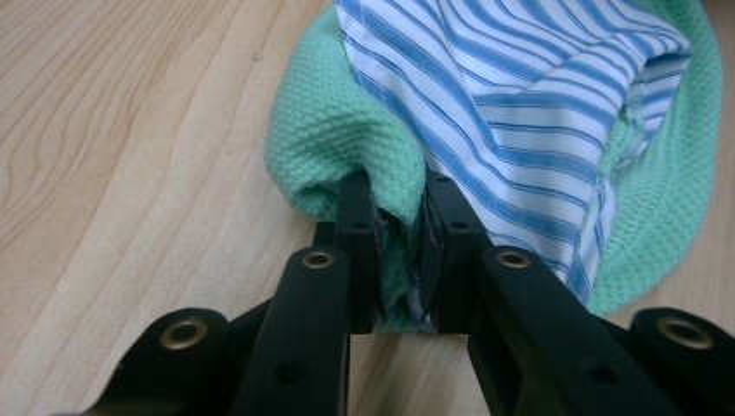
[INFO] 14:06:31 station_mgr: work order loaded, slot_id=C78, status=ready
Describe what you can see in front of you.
My black gripper fingers are pinching a bunched-up piece of fabric. Part of it is textured mint green, and part is white with blue stripes. It is lying on a light surface with a wood grain.
nearer the camera? point (579, 129) or point (661, 68)
point (579, 129)
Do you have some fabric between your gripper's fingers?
Yes, you do.
Guess how far the green cloth @ (342, 148) is from the lens. A rough figure will do.
10 cm
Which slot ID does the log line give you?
The slot ID is C78.
Estimate how far from the lens the striped cloth @ (520, 104) is. A rough figure will do.
12 cm
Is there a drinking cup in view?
No, there isn't one.
